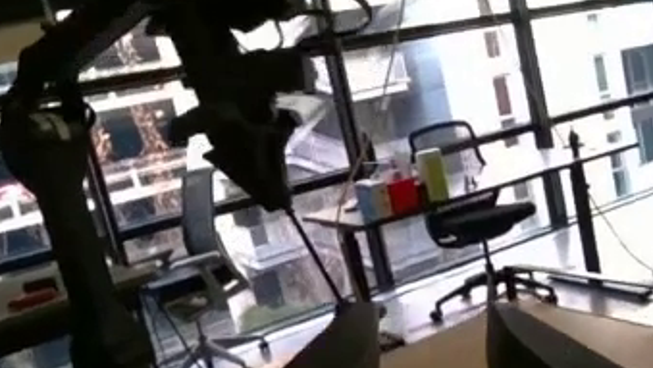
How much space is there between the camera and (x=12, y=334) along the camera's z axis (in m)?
1.077

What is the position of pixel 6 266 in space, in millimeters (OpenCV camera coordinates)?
(-1743, 460, 3564)

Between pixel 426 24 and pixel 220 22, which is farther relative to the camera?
pixel 426 24

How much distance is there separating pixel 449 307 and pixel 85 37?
3175 mm

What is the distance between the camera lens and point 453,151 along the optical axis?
3.716 meters

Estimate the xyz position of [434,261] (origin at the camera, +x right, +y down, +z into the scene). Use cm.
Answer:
(74.6, 52.9, 421.1)

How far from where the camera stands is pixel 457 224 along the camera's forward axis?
10.683 ft

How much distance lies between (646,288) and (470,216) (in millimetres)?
955

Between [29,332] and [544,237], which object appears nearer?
[29,332]

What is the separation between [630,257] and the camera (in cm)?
357.6

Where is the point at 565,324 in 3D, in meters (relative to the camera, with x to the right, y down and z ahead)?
(0.184, 0.108, 0.460)

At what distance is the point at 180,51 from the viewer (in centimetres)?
58.0

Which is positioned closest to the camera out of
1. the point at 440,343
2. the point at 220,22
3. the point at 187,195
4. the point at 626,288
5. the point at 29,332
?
the point at 440,343

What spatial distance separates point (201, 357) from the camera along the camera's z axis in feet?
11.745

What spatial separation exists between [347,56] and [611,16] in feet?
7.597

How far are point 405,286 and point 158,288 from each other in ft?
5.343

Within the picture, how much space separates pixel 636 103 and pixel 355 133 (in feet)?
8.302

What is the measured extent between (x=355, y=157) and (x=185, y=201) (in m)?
1.226

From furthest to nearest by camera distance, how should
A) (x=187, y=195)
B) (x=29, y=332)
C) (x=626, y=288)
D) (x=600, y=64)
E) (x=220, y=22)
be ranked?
1. (x=600, y=64)
2. (x=187, y=195)
3. (x=626, y=288)
4. (x=29, y=332)
5. (x=220, y=22)

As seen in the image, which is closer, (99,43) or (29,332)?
(99,43)

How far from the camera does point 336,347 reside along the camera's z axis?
84mm

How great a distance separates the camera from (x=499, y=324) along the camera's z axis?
92 millimetres

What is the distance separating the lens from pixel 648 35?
5.042 metres
